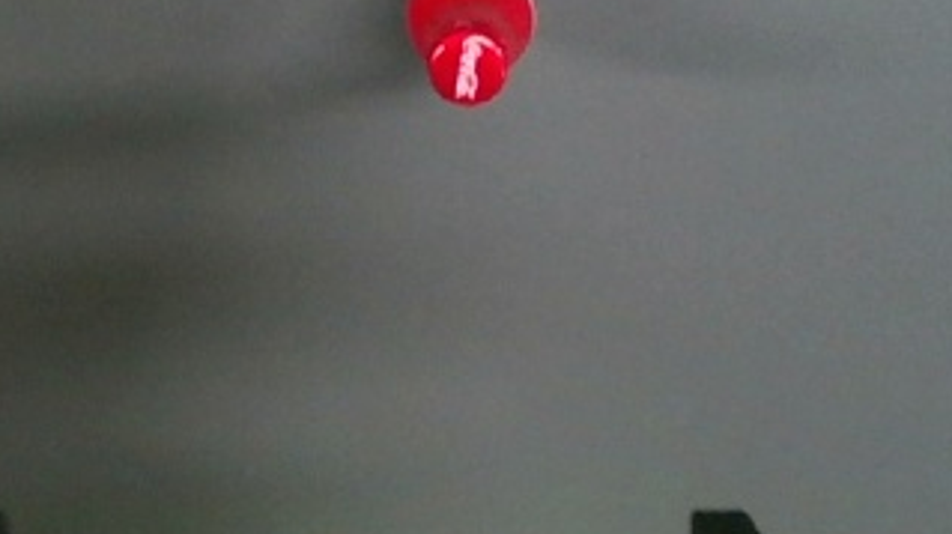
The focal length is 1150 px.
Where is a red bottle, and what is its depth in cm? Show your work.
Location: (467, 7)
Opposite edges: (407, 11), (535, 11)
Size in pixels = 535 - 407 = 128 px
Physical size: about 5.0 cm
Distance from the camera = focal length * physical size / size in pixels = 1150 * 5.0 / 128 = 44.9 cm
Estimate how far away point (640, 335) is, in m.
0.64
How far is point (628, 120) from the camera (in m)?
0.60
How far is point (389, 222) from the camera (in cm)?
62.0
